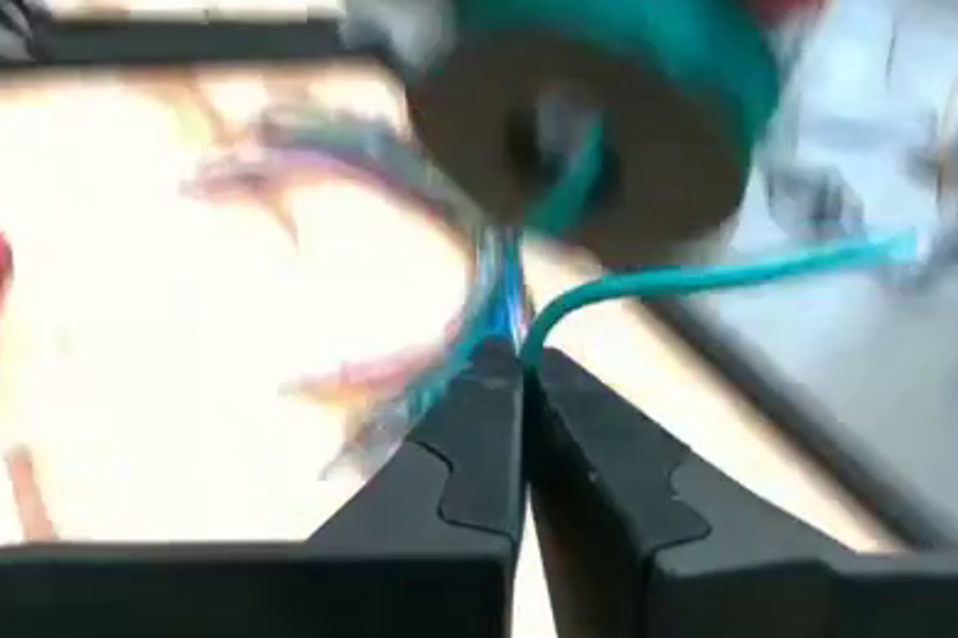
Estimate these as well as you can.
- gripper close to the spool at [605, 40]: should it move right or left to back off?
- Left.
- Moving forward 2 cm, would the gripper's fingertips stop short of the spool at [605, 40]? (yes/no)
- Yes.
